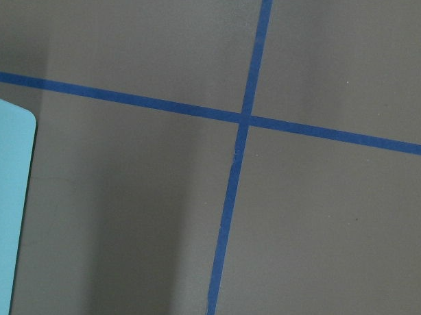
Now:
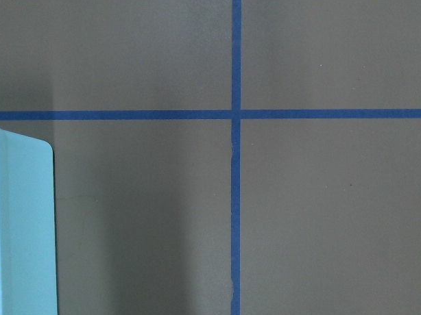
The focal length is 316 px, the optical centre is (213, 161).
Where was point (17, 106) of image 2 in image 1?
[6, 67]
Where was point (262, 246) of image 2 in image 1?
[247, 268]
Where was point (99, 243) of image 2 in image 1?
[70, 234]
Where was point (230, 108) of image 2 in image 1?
[239, 111]
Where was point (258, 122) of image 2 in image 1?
[268, 133]
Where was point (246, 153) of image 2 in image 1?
[248, 163]
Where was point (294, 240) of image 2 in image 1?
[284, 269]
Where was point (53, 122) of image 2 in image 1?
[43, 91]
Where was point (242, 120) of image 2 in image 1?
[250, 127]
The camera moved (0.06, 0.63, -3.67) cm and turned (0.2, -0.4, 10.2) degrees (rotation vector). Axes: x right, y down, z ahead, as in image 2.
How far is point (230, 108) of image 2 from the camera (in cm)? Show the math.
Match in image 1: (239, 111)
Lens distortion: small
With the camera's turn undone = (239, 111) rotated by (-0.2, 0.4, -10.2) degrees = (232, 108)
Disparity in x = 232 − 230 = 2 px, too small to triangulate
Depth by eye ≈ 35.5 cm
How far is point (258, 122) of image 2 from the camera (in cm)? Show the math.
Match in image 1: (268, 133)
Lens distortion: small
With the camera's turn undone = (268, 133) rotated by (-0.2, 0.4, -10.2) degrees = (265, 125)
Disparity in x = 265 − 258 = 7 px, too small to triangulate
Depth by eye ≈ 35.4 cm
